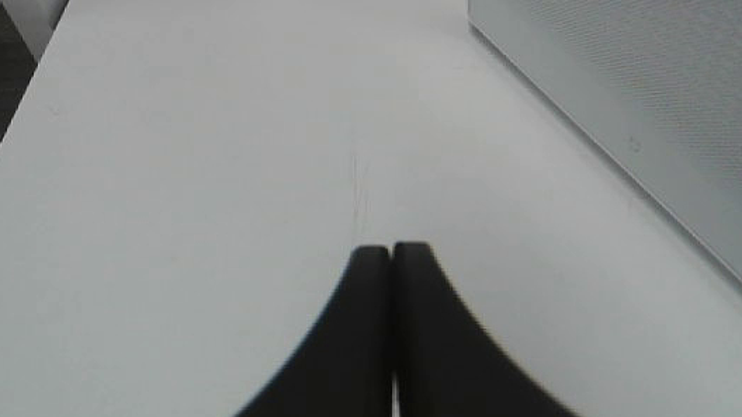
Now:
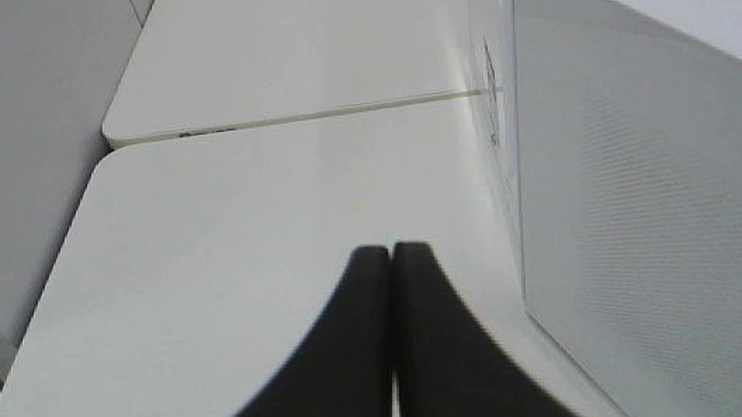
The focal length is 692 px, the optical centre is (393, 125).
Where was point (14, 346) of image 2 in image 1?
[51, 27]
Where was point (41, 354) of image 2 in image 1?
[75, 31]
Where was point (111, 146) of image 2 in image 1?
out of view
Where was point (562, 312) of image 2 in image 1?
[495, 10]
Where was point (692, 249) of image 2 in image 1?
out of view
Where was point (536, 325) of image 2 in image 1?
[475, 37]
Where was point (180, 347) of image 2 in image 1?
[191, 34]
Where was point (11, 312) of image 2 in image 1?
[48, 0]
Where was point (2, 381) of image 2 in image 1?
[37, 59]
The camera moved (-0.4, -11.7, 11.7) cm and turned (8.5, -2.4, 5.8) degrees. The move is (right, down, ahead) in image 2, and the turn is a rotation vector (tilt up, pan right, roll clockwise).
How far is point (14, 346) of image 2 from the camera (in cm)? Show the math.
Same point in image 1: (51, 27)
Lens distortion: small
Corrected for the turn = (51, 27) rotated by (-8.5, 2.4, -5.8) degrees = (86, 164)
Shift in y = 164 - 346 = -182 px
Pixels from centre = 164 - 125 = 39 px
Depth = (focal length · move down - pixels from centre · move ahead) / shift = (692 · (-11.7) - 39 · 11.7) / (-182) = (-8096.4 - 456.3) / (-182) = -8552.7 / (-182) = 47.0 cm
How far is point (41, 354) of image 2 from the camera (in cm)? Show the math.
Same point in image 1: (75, 31)
Lens distortion: small
Corrected for the turn = (75, 31) rotated by (-8.5, 2.4, -5.8) degrees = (109, 165)
Shift in y = 165 - 354 = -189 px
Pixels from centre = 165 - 125 = 40 px
Depth = (focal length · move down - pixels from centre · move ahead) / shift = (692 · (-11.7) - 40 · 11.7) / (-189) = (-8096.4 - 468) / (-189) = -8564.4 / (-189) = 45.3 cm
